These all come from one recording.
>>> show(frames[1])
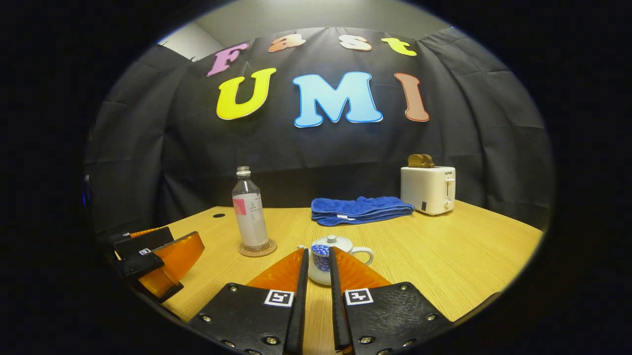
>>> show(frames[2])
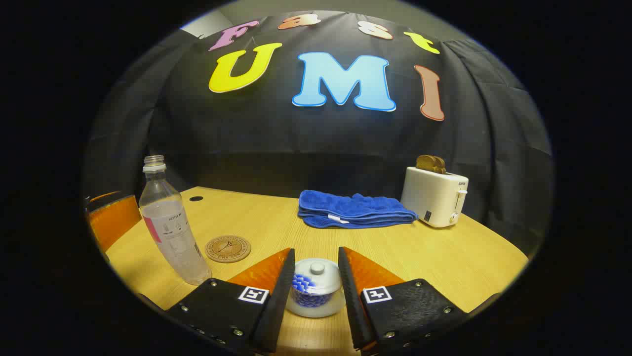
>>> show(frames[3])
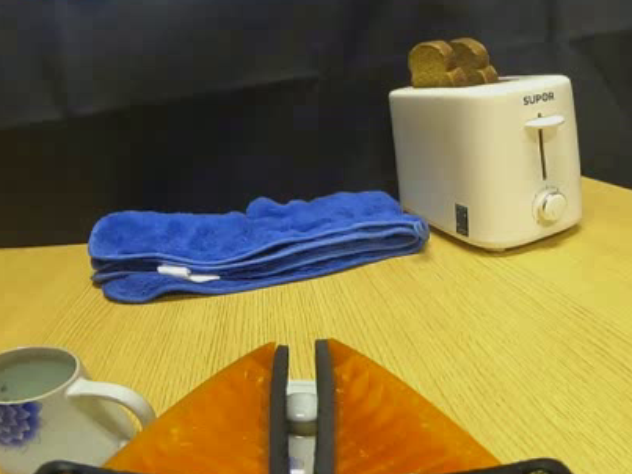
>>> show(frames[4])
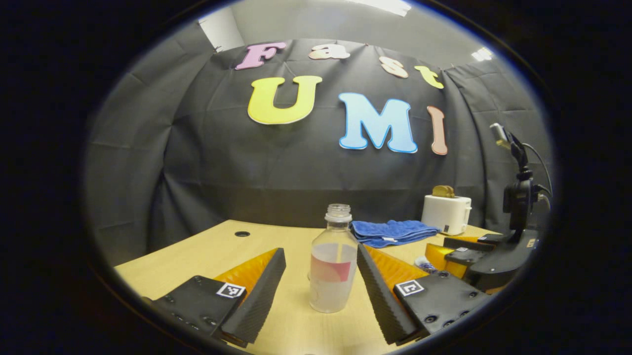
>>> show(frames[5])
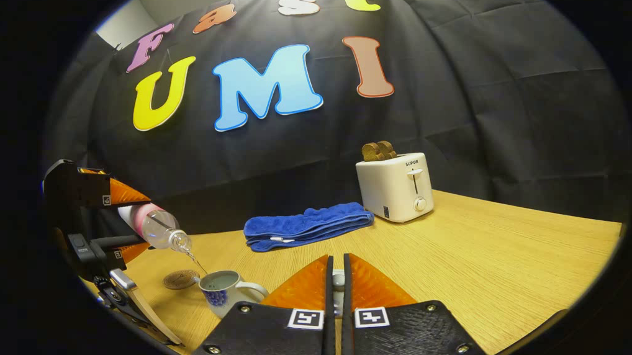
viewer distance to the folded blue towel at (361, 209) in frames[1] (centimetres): 49.1
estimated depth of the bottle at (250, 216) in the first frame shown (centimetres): 29.9
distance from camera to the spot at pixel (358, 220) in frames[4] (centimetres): 62.2
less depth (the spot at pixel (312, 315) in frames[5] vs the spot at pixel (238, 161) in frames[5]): spot at pixel (312, 315) in frames[5]
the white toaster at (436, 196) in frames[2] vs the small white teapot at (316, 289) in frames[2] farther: white toaster
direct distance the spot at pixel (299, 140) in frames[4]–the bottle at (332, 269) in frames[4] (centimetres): 55.8
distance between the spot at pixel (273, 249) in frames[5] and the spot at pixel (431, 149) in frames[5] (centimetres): 67.2
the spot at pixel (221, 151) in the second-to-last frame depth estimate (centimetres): 60.6
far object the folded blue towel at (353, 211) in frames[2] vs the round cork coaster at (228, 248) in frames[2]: folded blue towel
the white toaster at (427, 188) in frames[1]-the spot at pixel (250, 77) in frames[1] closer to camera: white toaster at (427, 188) in frames[1]
